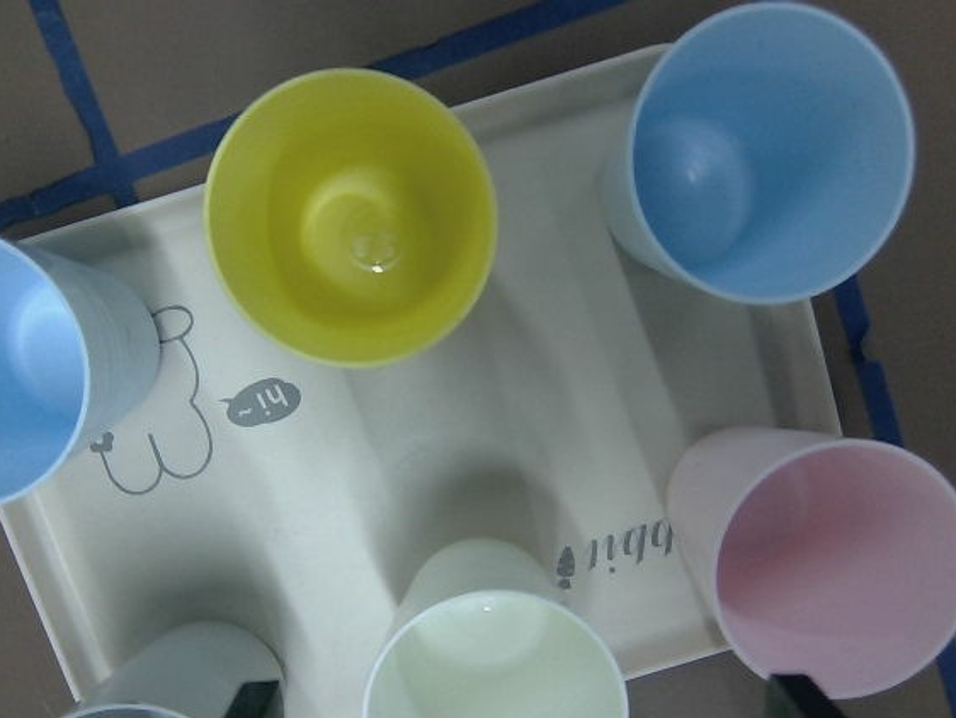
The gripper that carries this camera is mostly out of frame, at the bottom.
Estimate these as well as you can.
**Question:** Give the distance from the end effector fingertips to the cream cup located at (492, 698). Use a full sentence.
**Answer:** Measured from the fingertips, the cream cup located at (492, 698) is 14.7 cm away.

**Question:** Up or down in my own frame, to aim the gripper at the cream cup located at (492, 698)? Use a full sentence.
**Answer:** In the gripper frame, the vertical direction toward the cream cup located at (492, 698) is down.

